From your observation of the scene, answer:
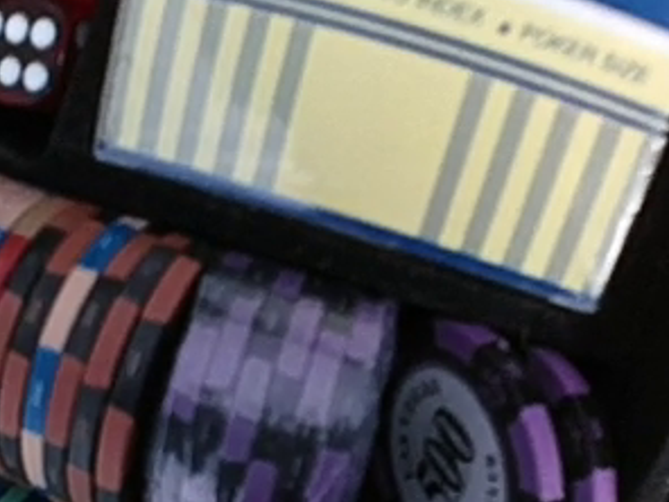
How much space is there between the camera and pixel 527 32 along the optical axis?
78mm

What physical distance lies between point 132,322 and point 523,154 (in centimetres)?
4.7

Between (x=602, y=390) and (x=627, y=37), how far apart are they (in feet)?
0.135

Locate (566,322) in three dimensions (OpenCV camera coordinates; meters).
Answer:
(0.028, 0.008, 0.088)

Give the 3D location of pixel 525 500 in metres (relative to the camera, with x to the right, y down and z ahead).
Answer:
(0.022, 0.028, 0.082)

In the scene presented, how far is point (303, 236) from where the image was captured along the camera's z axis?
0.301ft

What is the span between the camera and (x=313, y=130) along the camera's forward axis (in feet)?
0.283

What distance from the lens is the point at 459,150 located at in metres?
0.084

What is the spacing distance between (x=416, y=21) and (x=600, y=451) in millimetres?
52

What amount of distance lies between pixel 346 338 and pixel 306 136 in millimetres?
23

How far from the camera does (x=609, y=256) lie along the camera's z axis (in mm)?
84

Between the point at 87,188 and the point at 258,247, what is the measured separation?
2.4cm

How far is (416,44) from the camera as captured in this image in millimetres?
81

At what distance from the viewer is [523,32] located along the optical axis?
78 mm

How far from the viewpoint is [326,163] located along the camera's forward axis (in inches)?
3.44

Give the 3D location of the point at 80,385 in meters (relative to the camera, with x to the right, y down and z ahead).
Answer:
(-0.028, 0.014, 0.079)

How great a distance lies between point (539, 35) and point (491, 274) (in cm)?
2.8

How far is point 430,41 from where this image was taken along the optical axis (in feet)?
0.264
